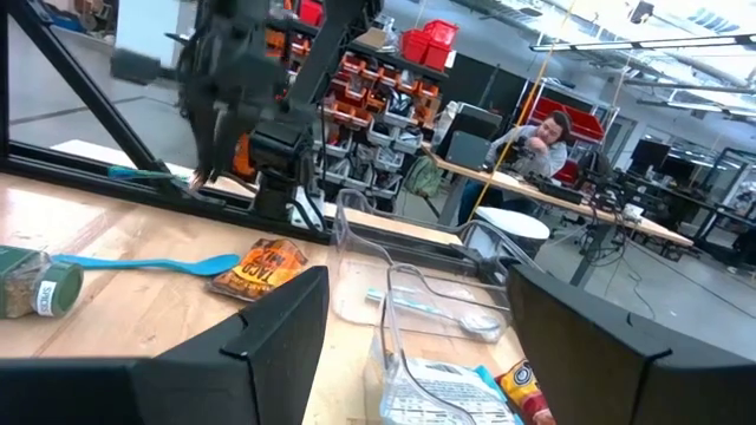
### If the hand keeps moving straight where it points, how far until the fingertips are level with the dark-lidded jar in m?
Still 0.160 m.

